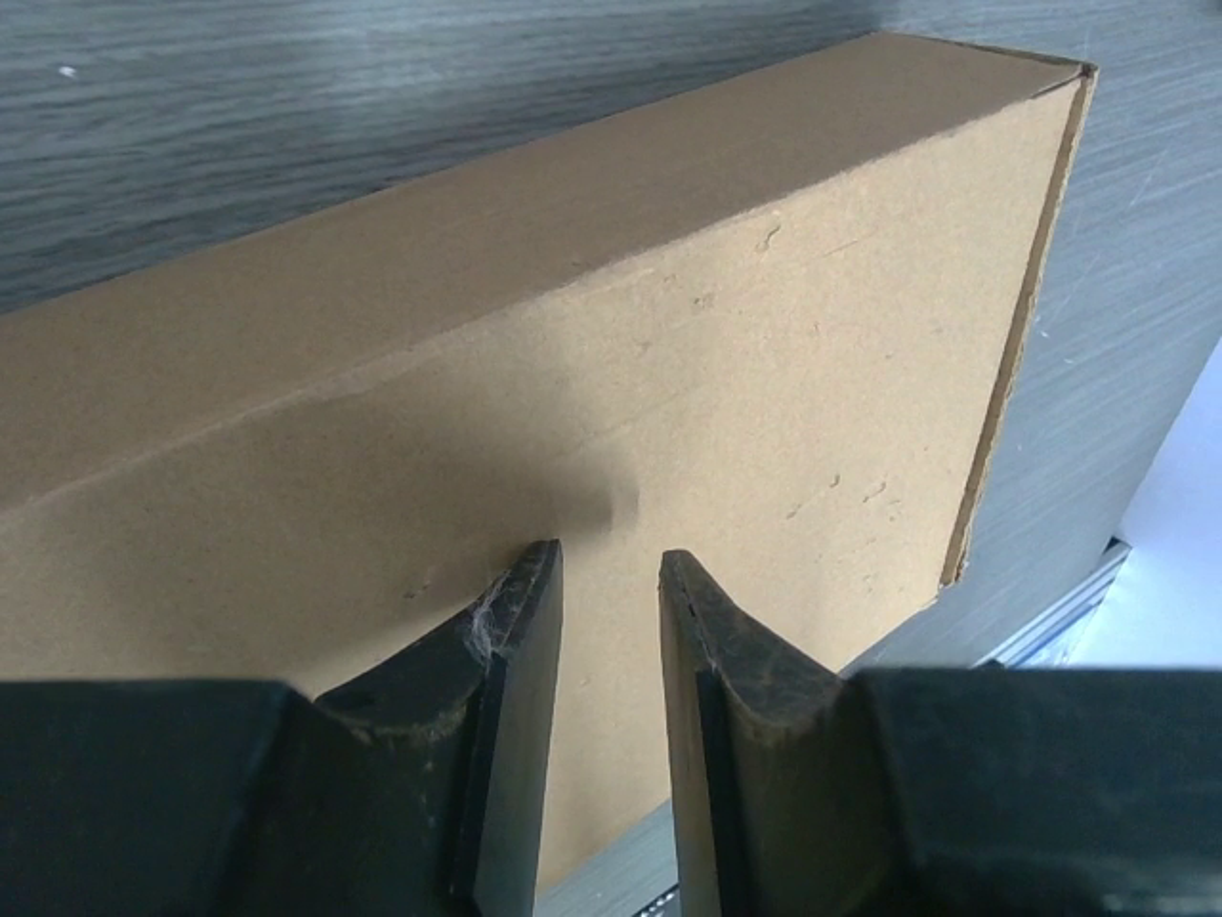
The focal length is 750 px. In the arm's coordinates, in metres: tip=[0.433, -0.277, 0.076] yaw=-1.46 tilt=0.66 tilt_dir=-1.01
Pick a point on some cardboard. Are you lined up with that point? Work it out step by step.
Cardboard: pixel (715, 323)
Going straight down, the gripper lands at: (594, 540)
Gap right in the image ≈ 0.026 m
Gap up in the image ≈ 0.041 m
Image right, in the arm's axes = (cos(yaw), sin(yaw)) = (cos(-1.46), sin(-1.46)) = (0.111, -0.994)
Image up, in the arm's axes = (-sin(yaw), cos(yaw)) = (0.994, 0.111)
Move = gap right × image right + gap up × image up = 0.026 × (0.111, -0.994) + 0.041 × (0.994, 0.111) = (0.044, -0.021) m
Target = tip + move = (0.433, -0.277) + (0.044, -0.021) = (0.477, -0.298) m
Distance to move = √(0.044² + (-0.021)²) = 0.049 m
Lined up (within 0.02 m)? 0.049 ≥ 0.02, so no
